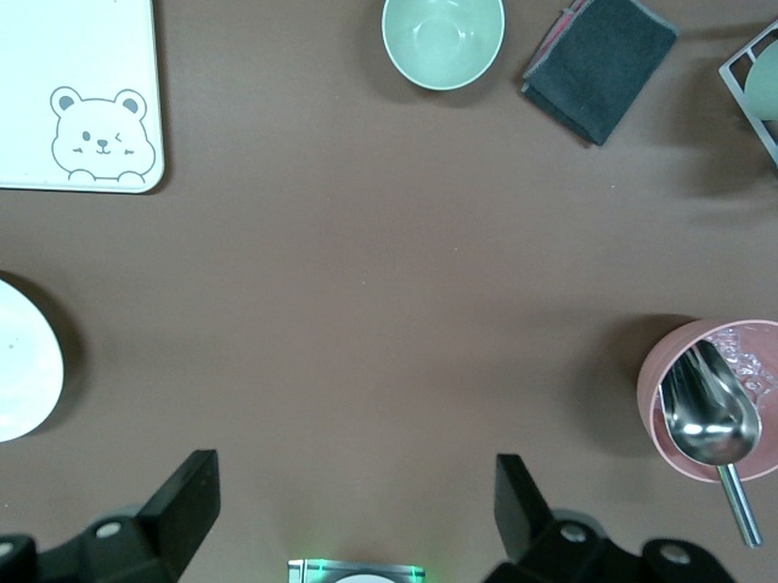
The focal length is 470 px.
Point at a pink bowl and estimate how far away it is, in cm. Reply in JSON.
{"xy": [757, 333], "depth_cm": 54.5}
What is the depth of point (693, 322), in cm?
54.4
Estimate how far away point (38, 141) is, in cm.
52.7
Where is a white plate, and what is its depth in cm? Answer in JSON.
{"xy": [30, 355], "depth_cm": 57.4}
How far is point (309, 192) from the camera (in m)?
0.545
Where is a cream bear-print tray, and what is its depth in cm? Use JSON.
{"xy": [79, 85], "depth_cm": 51.4}
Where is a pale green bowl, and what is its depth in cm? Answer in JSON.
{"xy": [441, 43], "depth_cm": 49.9}
